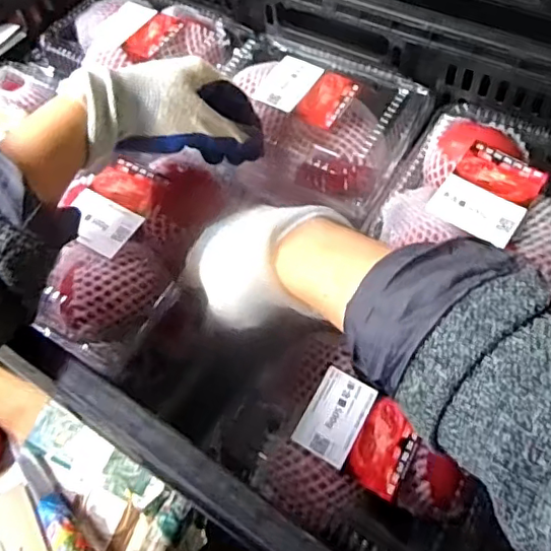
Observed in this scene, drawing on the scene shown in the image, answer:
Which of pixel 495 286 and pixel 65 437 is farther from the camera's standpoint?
pixel 65 437

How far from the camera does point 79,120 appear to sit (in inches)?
13.91

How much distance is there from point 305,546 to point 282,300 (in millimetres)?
122

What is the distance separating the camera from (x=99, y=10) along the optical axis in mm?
578

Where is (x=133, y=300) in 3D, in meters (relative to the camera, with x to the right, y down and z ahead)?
(-0.100, 0.014, 0.423)

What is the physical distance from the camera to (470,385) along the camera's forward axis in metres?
0.264

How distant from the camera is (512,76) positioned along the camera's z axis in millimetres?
446

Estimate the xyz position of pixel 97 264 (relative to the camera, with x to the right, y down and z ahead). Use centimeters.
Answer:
(-12.7, -1.2, 42.5)

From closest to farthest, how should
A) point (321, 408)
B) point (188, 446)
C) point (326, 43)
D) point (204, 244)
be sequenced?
point (188, 446) < point (204, 244) < point (321, 408) < point (326, 43)

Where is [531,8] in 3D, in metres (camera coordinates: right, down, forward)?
(0.294, -0.306, 0.613)

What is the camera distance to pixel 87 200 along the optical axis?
0.452m

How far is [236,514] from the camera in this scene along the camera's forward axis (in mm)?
293

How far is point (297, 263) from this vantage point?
342 millimetres

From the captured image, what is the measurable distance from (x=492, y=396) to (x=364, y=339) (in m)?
0.069

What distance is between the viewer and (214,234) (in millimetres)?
395

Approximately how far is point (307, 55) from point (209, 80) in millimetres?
203

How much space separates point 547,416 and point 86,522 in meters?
0.488

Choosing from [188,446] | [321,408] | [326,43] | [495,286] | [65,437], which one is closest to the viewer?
[495,286]

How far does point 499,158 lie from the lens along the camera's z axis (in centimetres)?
43.5

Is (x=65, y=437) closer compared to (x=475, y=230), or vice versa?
(x=475, y=230)

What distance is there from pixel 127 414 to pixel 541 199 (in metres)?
0.315

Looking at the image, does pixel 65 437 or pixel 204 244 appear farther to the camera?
pixel 65 437

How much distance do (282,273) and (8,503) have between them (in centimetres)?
41.6
